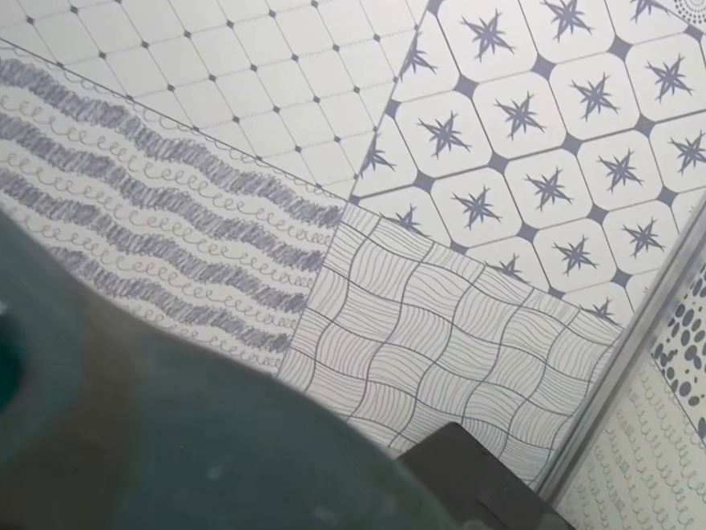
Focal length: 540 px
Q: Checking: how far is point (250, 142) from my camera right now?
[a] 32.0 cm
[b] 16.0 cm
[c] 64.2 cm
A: c
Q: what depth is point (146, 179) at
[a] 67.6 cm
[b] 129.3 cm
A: a
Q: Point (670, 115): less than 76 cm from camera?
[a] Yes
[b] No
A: a
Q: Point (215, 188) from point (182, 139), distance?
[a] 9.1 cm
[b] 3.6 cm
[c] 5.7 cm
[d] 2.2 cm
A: c
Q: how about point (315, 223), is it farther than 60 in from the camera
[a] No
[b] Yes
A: a
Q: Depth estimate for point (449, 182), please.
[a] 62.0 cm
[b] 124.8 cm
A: a
